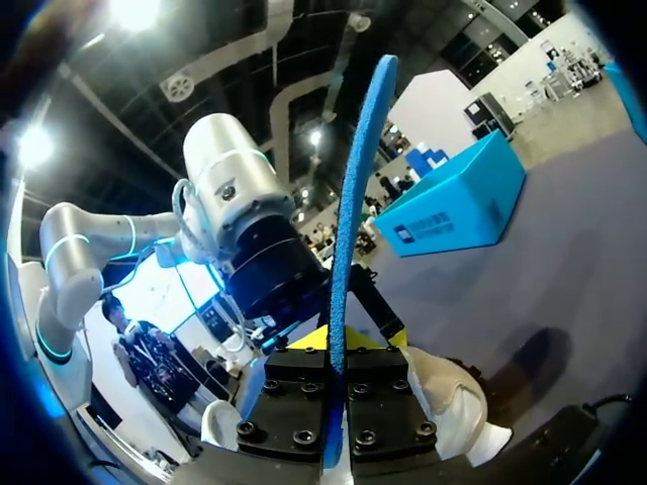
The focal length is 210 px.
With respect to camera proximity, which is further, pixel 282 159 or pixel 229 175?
pixel 282 159

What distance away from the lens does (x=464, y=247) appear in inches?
14.86

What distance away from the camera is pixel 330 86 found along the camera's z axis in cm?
500.4

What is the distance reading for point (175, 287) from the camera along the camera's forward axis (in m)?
1.38

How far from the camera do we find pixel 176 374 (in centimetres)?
95.6

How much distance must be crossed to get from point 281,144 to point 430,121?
15.099ft

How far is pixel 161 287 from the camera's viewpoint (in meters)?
1.31

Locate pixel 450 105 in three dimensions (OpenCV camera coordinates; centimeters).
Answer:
(305.3, -387.7, 420.2)

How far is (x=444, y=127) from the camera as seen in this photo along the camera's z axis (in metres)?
4.71

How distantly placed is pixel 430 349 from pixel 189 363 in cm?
307.3

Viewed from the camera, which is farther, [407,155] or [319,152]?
[319,152]

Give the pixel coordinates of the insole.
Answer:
[356, 202]

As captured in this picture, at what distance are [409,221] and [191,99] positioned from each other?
5358mm

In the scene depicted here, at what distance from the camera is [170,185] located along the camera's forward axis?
13.633 feet

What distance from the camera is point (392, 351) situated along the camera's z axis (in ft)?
0.28

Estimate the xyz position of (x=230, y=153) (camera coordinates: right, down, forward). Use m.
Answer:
(-0.116, -0.104, 0.194)

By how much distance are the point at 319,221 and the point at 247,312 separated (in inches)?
263.01

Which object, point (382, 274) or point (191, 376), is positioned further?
point (191, 376)
